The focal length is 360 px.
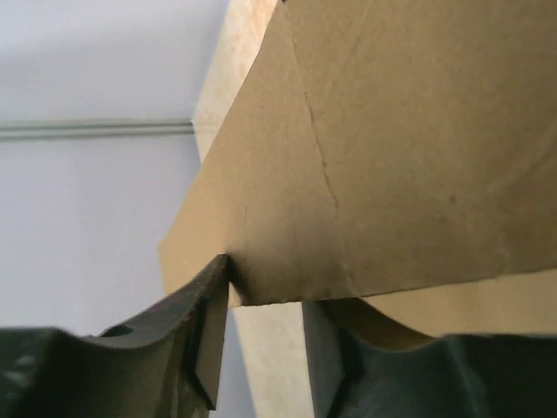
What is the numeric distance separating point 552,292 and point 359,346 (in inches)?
7.68

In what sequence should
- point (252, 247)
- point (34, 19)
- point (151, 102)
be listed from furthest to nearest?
point (151, 102)
point (34, 19)
point (252, 247)

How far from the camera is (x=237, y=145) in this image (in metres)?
0.125

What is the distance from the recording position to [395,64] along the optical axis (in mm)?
64

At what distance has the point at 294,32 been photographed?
0.286 ft

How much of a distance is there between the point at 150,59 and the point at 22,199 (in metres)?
0.390

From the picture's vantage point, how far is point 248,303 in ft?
0.432

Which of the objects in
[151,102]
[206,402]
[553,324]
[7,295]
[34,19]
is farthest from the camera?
[151,102]

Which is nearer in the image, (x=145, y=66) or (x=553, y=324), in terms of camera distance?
(x=553, y=324)

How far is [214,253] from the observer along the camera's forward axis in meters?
0.162

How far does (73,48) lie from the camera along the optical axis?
59.3 cm

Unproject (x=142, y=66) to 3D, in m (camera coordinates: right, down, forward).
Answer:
(-0.259, -0.271, 0.673)

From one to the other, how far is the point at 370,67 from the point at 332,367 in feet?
0.210

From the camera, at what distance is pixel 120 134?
2.713ft

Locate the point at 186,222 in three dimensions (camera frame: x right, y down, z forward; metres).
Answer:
(-0.053, 0.008, 0.204)

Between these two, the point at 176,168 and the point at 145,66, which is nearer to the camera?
the point at 145,66

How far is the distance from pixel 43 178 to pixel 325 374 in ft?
2.739

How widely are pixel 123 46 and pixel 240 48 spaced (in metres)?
0.227

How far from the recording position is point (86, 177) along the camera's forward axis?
775 mm

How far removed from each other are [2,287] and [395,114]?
81.8 centimetres

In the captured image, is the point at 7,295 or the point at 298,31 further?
the point at 7,295

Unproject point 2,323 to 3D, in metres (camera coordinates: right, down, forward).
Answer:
(-0.508, 0.210, 0.638)

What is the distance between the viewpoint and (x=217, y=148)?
5.66 inches
